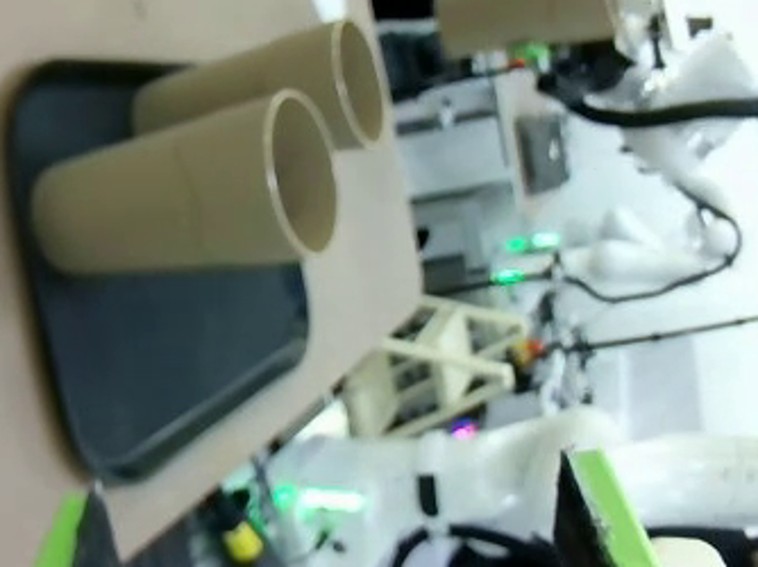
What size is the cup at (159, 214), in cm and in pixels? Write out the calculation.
Physical size ≈ 17.0 cm
Endpoints: (42, 250), (331, 163)
Size in the image = √((331 - 42)² + (250 - 163)²) = 302 px
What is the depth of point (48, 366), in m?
0.452
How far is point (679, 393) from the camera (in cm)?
303.0
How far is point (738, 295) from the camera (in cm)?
294.0
